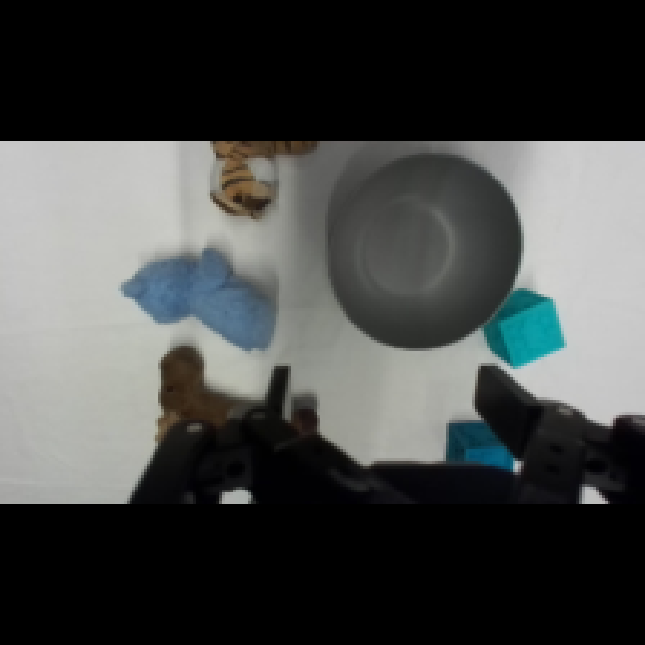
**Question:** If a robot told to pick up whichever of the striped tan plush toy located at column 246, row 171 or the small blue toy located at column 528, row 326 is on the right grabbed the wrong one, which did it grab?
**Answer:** the striped tan plush toy

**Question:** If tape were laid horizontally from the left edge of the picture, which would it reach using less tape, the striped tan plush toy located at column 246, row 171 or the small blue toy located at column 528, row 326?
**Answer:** the striped tan plush toy

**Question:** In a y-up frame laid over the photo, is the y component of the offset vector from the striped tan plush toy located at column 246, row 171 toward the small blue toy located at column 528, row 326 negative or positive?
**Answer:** negative

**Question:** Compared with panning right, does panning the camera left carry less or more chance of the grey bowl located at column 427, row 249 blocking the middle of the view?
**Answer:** less

